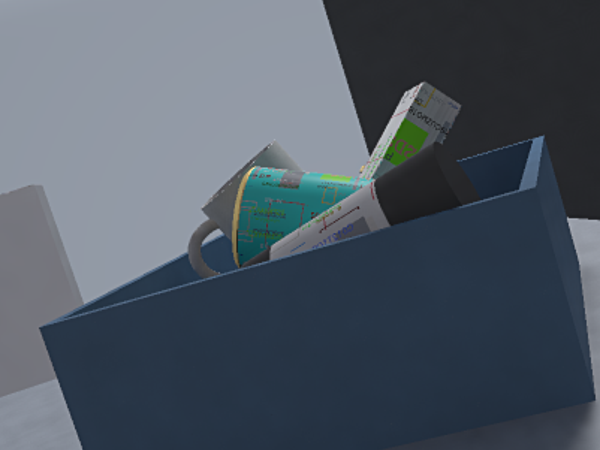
Q1. What depth would a depth sensor at the camera report for point (337, 377)?
A1. 57.1 centimeters

Q2. Could you estimate how far point (265, 229) is from the camera?
A2. 67.1 centimeters

Q3. is point (370, 434) further away than 80 centimeters from cam
A3. no

Q4. Estimate the distance from the camera to point (276, 322).
A4. 57.5 centimeters

Q5. What's the depth of point (385, 390) in this frame?
A5. 56.6 centimeters

Q6. Is point (394, 201) more than 40 centimeters from where the picture was taken?
A6. yes

